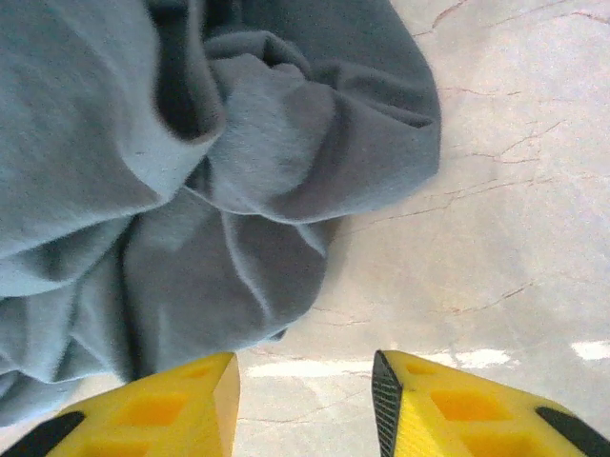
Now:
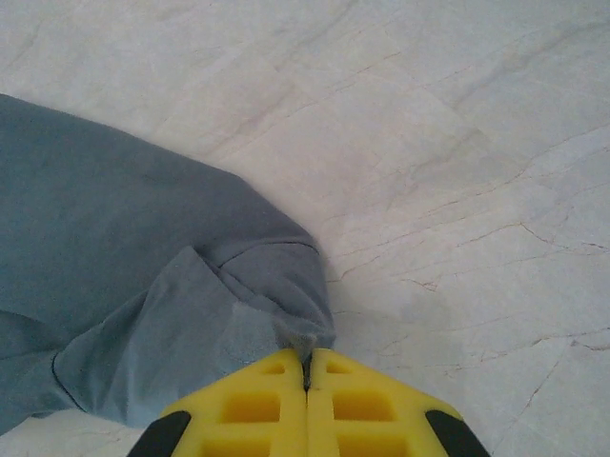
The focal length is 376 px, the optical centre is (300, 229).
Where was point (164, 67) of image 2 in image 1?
out of view
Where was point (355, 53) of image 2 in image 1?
out of view
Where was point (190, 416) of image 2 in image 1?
on the gripper
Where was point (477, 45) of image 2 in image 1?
out of view
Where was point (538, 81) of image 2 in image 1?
out of view
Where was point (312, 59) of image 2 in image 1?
out of view
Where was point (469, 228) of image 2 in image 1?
out of view
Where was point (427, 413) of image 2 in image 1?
on the gripper
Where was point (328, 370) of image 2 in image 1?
on the gripper
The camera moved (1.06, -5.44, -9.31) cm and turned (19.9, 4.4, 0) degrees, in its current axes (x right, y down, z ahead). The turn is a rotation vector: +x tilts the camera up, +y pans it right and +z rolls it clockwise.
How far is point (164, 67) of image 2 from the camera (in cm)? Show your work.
Match in image 1: out of view, so can't triangulate
Estimated depth ≈ 33.1 cm
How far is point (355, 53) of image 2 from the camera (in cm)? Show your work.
Match in image 1: out of view, so can't triangulate
Estimated depth ≈ 27.6 cm
